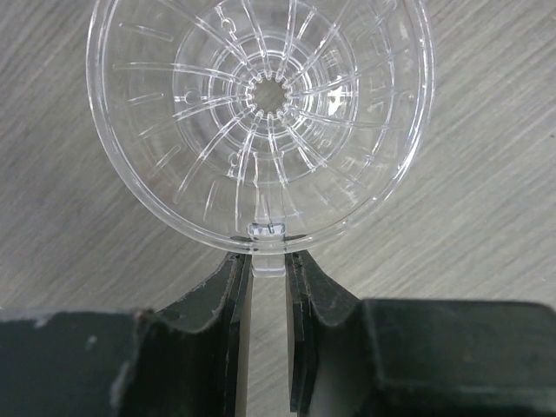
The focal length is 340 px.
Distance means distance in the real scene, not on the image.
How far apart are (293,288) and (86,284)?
0.180 m

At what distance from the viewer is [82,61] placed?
18.1cm

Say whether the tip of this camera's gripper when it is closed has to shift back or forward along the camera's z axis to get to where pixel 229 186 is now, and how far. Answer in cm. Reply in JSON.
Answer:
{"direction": "forward", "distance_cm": 4.3}

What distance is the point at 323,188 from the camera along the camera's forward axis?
18.8 cm

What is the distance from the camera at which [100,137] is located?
0.570 ft

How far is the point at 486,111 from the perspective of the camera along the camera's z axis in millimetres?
181

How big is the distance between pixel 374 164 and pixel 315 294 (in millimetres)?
119

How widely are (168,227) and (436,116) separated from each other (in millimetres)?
165

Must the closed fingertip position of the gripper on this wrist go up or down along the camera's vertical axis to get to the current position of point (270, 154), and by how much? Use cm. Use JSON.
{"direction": "up", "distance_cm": 5.0}

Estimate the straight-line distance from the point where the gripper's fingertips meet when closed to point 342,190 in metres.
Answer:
0.062

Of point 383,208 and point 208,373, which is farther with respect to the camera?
point 383,208

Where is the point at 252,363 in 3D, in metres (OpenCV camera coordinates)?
(-0.018, 0.104, 0.230)

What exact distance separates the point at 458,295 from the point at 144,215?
19.9cm

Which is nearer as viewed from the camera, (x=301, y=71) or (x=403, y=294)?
(x=301, y=71)

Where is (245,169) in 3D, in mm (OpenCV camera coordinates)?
(-19, -23, 193)

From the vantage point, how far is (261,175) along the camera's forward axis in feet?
0.630

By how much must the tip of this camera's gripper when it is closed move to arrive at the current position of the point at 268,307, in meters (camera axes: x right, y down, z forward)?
(-0.004, 0.044, 0.068)

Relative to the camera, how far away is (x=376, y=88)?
180 mm

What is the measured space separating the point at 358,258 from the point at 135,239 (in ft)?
0.449

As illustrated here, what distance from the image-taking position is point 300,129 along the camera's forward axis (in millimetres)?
189

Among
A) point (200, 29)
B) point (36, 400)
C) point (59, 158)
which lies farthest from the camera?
point (59, 158)

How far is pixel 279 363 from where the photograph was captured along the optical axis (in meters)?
0.229

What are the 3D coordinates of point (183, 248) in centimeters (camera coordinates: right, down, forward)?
(-5.8, 2.4, 20.9)

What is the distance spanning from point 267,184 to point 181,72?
0.247 feet

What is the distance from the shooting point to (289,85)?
184 mm

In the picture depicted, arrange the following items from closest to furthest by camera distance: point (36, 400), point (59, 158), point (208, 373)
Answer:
point (36, 400), point (208, 373), point (59, 158)

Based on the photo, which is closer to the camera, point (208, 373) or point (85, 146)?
point (208, 373)
